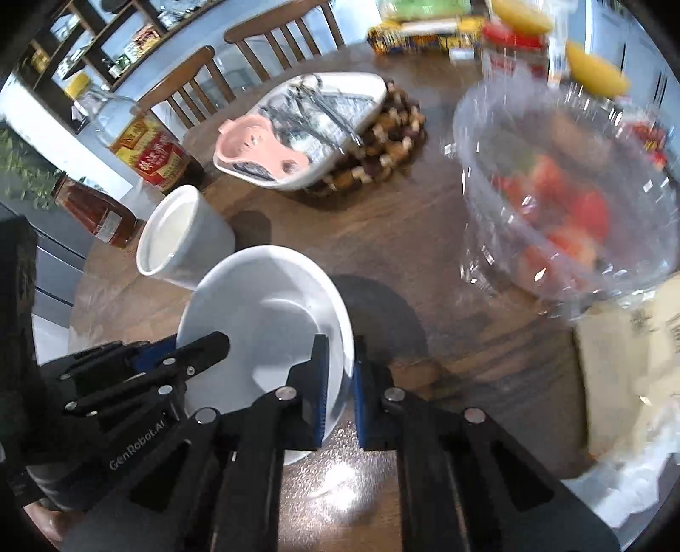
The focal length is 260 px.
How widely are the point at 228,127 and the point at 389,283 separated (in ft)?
0.692

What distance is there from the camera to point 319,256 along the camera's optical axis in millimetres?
189

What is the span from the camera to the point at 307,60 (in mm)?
372

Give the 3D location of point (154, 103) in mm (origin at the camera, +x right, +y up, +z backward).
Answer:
(-794, 743, -704)

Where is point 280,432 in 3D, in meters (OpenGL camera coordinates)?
(-0.017, -0.044, -0.063)

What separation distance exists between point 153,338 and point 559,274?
33.3 cm

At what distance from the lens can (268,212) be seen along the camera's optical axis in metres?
0.226

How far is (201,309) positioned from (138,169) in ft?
0.730

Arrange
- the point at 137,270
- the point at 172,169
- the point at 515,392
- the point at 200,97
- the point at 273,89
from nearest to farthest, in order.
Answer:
the point at 515,392 → the point at 172,169 → the point at 137,270 → the point at 273,89 → the point at 200,97

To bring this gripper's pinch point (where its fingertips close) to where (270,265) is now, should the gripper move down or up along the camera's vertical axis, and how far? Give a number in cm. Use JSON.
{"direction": "up", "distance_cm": 4.4}

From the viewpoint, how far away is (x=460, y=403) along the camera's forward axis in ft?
0.405

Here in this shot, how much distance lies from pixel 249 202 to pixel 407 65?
0.287 metres

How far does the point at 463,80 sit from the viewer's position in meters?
0.221

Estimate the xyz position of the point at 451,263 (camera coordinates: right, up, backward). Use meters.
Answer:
(0.070, 0.009, -0.155)

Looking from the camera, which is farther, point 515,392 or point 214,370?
point 214,370

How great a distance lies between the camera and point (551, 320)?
119mm

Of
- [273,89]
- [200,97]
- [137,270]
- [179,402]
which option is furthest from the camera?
[200,97]

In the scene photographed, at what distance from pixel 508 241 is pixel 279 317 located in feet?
0.465

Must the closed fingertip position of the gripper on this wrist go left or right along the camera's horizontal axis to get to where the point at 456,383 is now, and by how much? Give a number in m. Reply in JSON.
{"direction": "right", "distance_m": 0.064}

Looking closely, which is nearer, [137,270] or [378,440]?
[378,440]

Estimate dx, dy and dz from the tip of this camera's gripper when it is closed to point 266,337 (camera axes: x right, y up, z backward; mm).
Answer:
(-51, -3, -38)

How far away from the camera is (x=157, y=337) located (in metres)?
0.222

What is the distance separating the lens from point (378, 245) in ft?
0.580

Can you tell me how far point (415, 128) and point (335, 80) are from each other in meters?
0.087

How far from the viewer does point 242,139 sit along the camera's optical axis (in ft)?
0.692

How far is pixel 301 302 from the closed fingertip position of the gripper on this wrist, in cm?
4.9

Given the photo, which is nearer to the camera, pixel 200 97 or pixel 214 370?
pixel 214 370
